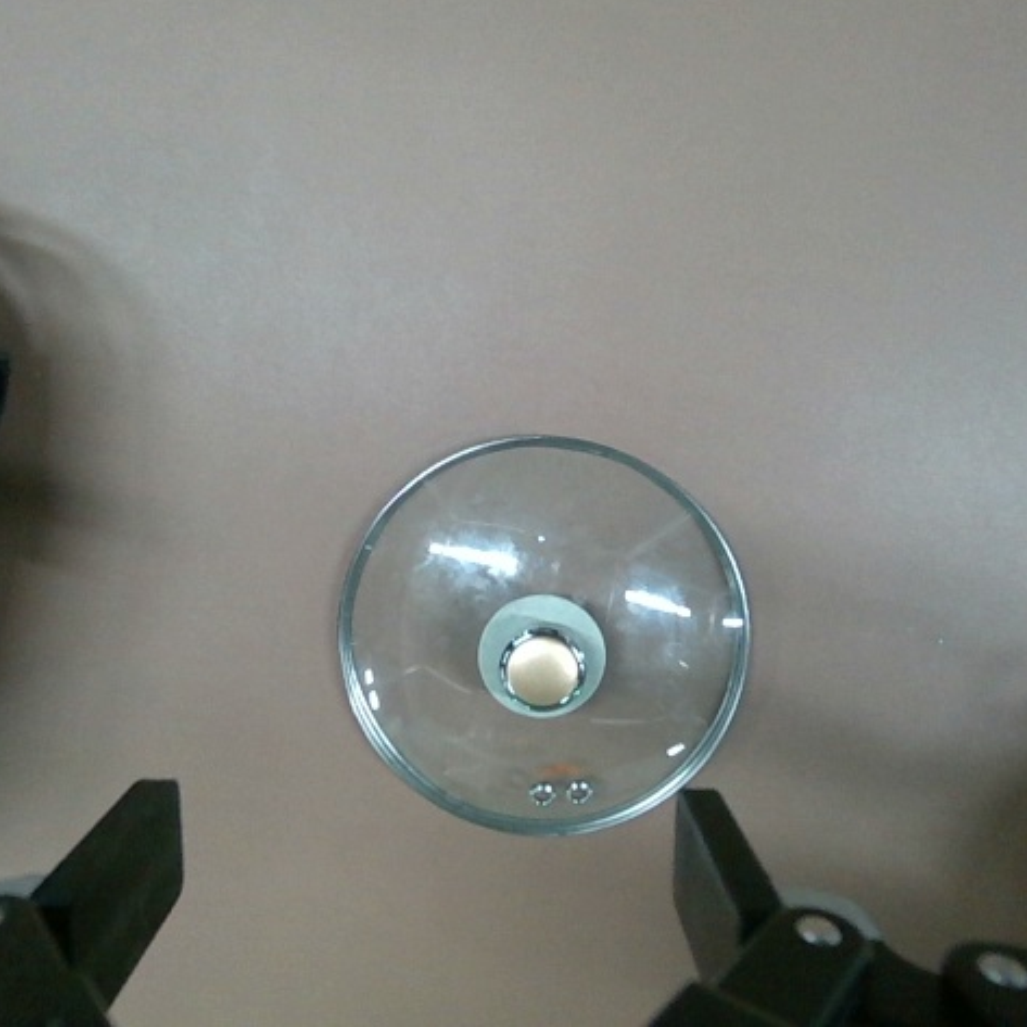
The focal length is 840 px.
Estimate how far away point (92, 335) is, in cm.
49.7
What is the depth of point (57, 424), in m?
0.504
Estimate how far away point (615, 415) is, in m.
0.483
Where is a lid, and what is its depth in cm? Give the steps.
Location: (546, 619)
Edge pixels: (339, 635), (747, 635)
Apparent size = 747 - 339 = 408 px
Actual size ≈ 24.1 cm
Depth = focal length * actual size / apparent size = 840 * 24.1 / 408 = 49.6 cm
